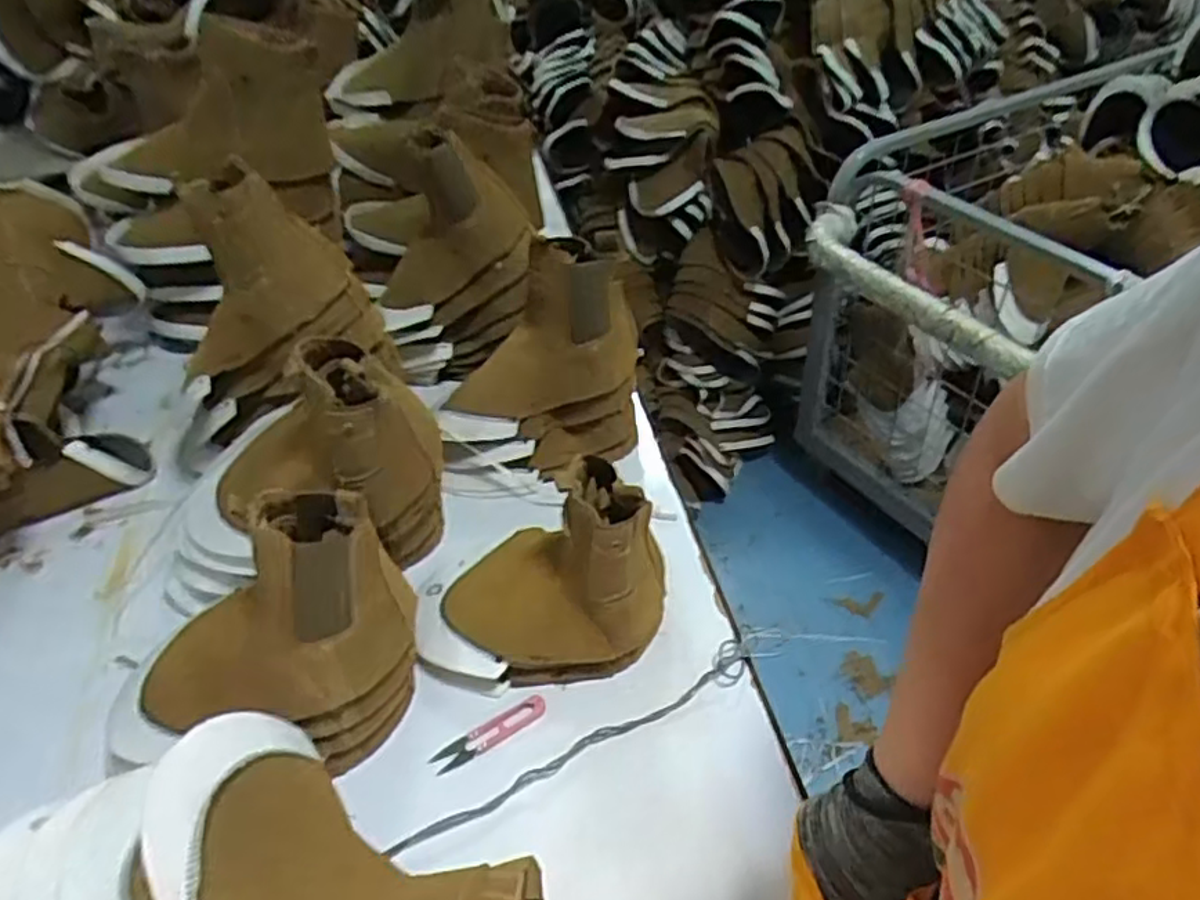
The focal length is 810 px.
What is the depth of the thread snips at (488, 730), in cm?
70.1
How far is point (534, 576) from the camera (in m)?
0.651
